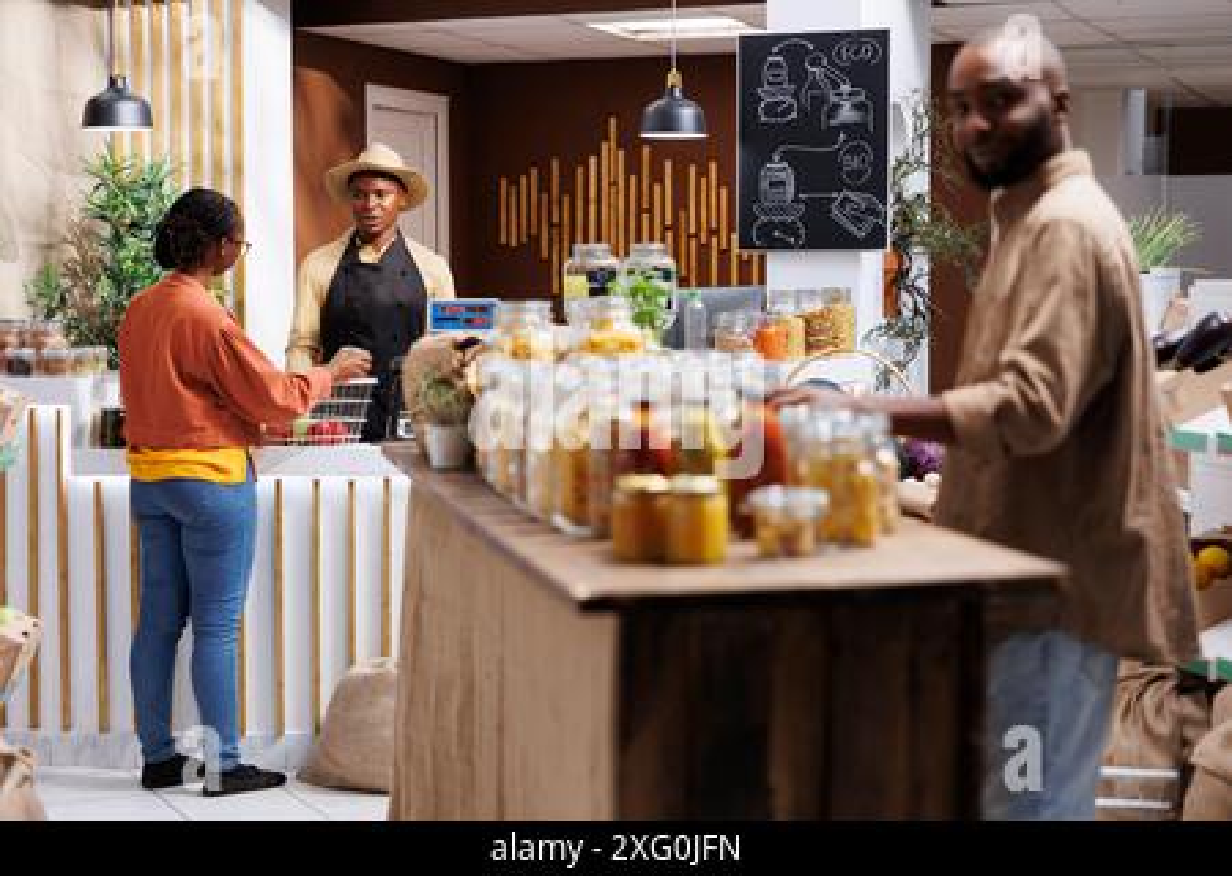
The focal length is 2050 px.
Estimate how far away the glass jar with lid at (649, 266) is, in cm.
469.9
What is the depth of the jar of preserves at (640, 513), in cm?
254.7
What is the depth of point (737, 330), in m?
5.527
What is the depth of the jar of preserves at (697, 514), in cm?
252.7
